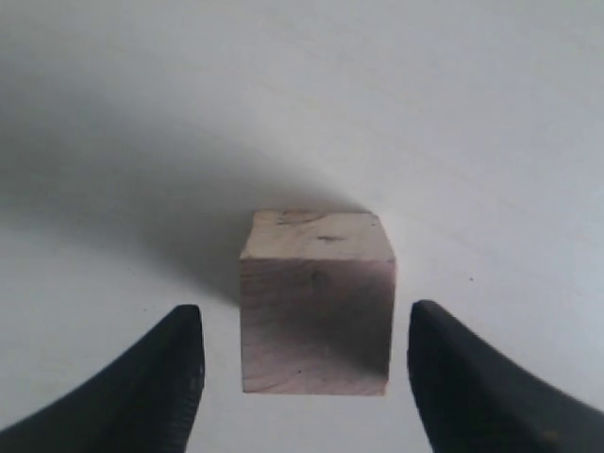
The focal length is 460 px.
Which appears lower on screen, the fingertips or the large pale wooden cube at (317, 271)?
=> The fingertips.
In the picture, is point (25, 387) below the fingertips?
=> Yes.
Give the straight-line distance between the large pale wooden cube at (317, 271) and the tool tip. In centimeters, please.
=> 2.0 cm.
